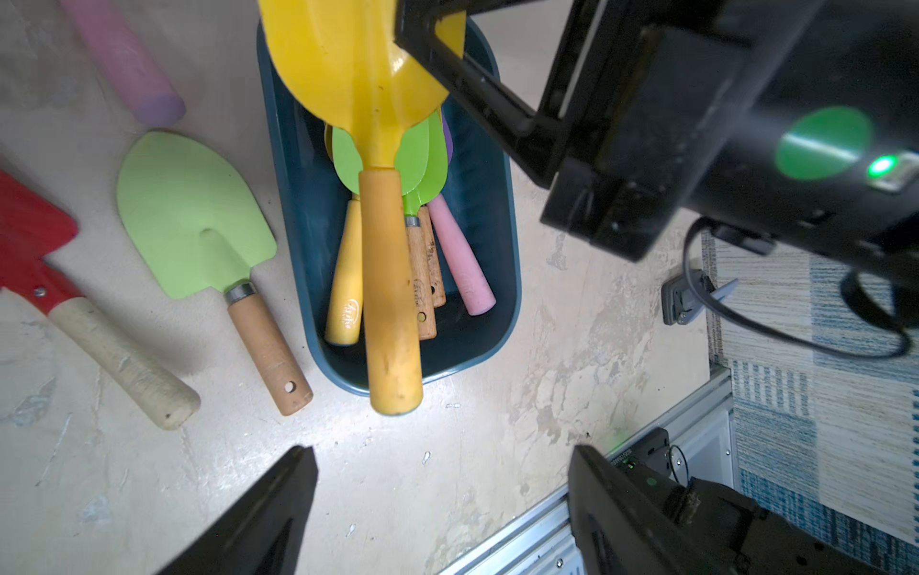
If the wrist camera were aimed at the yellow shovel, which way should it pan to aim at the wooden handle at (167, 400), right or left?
left
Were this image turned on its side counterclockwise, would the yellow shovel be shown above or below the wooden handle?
above
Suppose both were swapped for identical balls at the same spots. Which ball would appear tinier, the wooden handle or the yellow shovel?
the wooden handle
